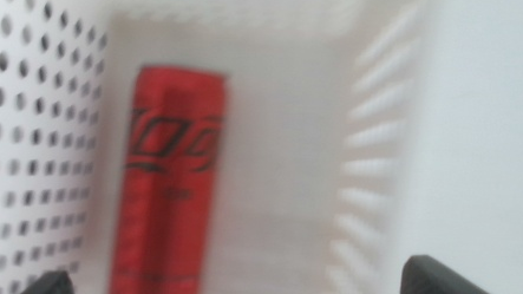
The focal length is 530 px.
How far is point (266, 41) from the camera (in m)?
0.306
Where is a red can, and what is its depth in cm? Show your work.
Location: (181, 95)
Edges: (123, 189), (210, 201)
Span in the image = sqrt((210 - 123)**2 + (201 - 189)**2) = 88 px
Real span ~ 4.3 cm
Distance = focal length * real span / span in the image = 530 * 4.3 / 88 = 25.9 cm
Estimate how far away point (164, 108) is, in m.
0.254
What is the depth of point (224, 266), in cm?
30.2
